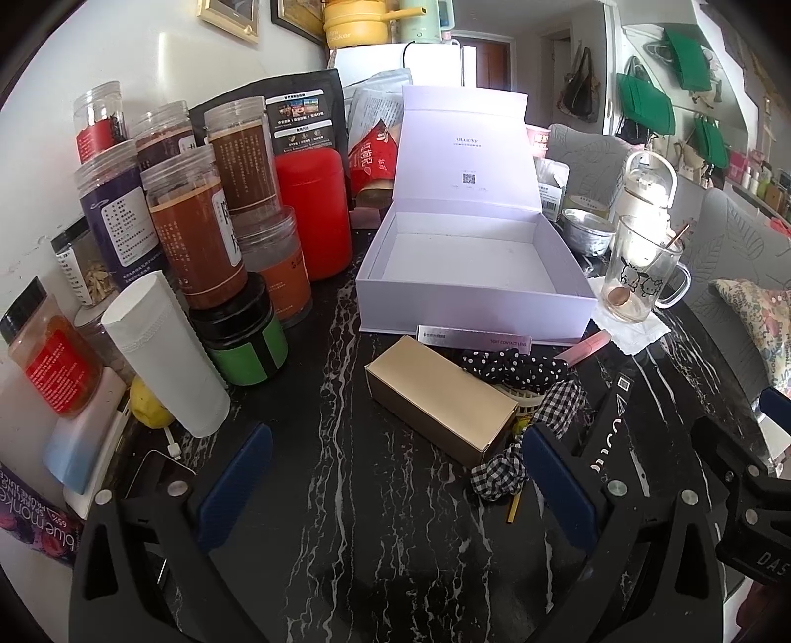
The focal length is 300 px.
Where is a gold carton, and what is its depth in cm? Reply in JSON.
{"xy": [440, 401], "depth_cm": 18.9}
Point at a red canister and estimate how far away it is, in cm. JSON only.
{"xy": [313, 212], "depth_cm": 30.3}
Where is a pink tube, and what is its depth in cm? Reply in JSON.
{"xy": [585, 347], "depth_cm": 24.7}
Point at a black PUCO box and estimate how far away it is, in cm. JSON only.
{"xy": [612, 436], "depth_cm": 16.6}
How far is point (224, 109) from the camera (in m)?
0.171
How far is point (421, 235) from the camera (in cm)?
43.9
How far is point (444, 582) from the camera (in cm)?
13.3
